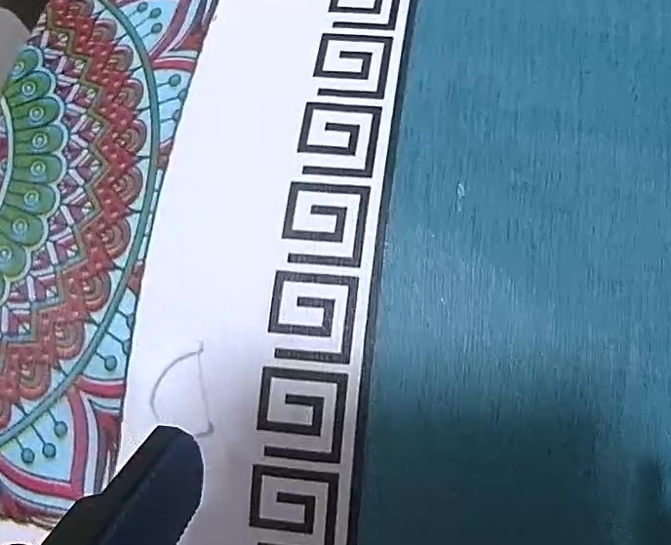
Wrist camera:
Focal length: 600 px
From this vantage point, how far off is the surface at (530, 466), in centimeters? 13.7
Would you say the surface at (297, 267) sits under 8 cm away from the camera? No.
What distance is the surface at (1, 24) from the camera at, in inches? 6.2
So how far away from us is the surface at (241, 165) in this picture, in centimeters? 16.4
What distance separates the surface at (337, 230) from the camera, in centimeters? 15.7
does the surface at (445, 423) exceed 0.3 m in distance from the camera No.
